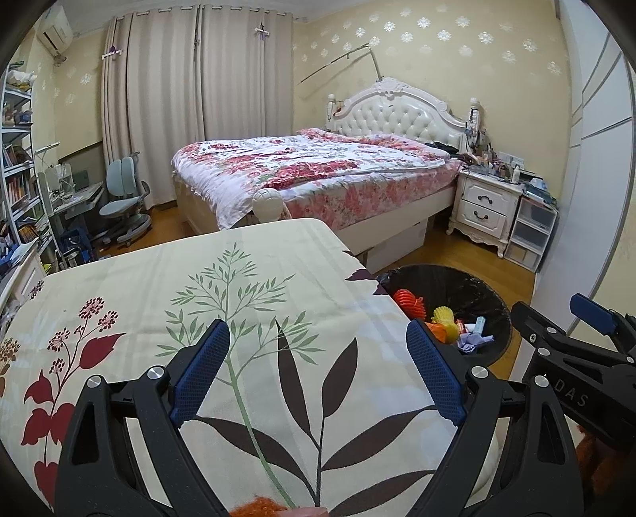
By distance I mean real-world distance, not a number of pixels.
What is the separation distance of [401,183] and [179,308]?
1146mm

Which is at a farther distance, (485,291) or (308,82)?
(308,82)

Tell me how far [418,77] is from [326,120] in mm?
1410

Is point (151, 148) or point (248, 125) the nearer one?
point (151, 148)

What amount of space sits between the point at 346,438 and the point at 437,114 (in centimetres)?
253.0

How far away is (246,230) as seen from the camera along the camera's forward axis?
477 mm

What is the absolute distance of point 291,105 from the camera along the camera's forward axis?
3058 millimetres

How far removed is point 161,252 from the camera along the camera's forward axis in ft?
1.341

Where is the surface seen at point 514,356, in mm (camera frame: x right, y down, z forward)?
(936, 477, 826)

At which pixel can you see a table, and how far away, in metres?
(247, 271), 0.355 metres

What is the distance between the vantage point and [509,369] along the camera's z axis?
2.530 ft

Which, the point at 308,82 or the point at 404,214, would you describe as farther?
the point at 308,82

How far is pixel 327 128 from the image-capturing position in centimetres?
298.5

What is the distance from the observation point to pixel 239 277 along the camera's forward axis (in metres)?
0.342

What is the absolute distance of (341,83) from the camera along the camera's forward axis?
2585 mm

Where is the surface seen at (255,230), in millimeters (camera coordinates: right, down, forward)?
(-127, -54, 477)

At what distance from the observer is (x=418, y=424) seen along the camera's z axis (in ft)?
0.538

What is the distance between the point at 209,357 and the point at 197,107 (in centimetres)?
312.0
